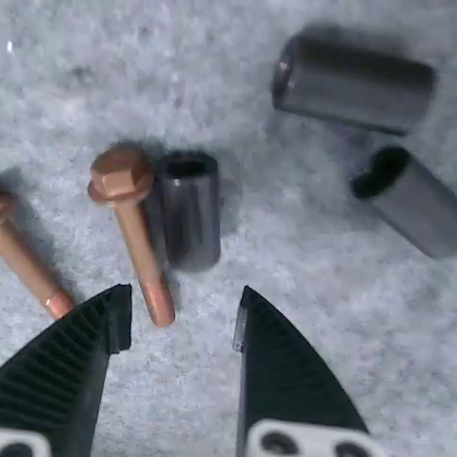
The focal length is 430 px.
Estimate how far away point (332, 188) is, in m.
0.135
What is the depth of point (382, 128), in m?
0.108
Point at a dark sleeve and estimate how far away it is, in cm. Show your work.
Location: (188, 210)
Endpoints: (187, 150), (190, 271)
Apparent size = √((190 - 187)² + (271 - 150)²) = 121 px
True size ≈ 3.8 cm
Distance from the camera = focal length · true size / apparent size = 430 · 3.8 / 121 = 13.5 cm
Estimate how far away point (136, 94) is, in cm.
12.2
